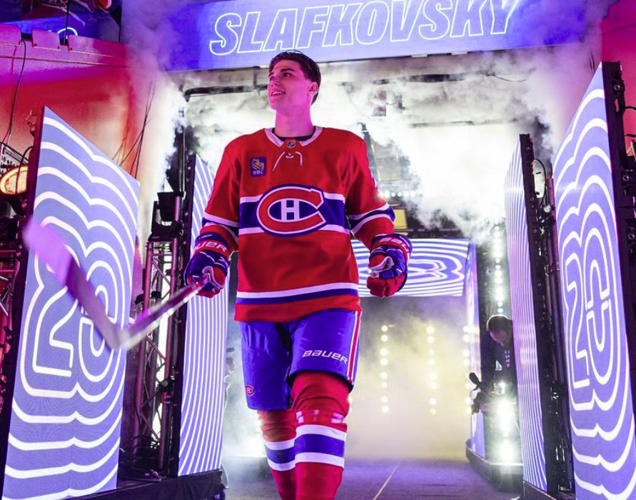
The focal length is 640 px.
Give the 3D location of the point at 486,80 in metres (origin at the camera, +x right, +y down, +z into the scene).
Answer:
(1.52, -1.53, 5.73)

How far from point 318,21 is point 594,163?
3.90 m

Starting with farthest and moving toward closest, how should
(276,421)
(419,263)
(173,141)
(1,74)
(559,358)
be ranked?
(419,263)
(173,141)
(1,74)
(559,358)
(276,421)

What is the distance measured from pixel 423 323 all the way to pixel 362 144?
381 inches

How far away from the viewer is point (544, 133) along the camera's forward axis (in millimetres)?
6088

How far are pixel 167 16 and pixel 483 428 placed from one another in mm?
4872

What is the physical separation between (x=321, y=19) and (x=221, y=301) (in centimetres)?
264

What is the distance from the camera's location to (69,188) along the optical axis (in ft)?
9.09

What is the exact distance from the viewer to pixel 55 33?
5.14 meters

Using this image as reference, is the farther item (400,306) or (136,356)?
(400,306)

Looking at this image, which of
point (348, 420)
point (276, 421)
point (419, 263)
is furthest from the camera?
point (348, 420)

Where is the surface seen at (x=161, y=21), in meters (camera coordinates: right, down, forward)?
(-1.39, -2.04, 5.71)

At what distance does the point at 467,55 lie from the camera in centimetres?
540

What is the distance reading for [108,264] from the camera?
3186 millimetres

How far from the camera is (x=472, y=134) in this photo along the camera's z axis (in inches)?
267

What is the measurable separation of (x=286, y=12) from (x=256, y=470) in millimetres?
4269

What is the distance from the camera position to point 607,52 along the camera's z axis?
502cm

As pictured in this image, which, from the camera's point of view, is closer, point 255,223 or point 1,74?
point 255,223

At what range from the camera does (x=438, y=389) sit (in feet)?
37.2

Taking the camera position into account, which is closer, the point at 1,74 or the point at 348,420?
the point at 1,74

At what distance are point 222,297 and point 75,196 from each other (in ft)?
6.57

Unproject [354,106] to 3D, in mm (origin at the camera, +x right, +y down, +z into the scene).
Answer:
(347, -1364, 6083)

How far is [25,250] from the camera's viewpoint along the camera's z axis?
2434 mm
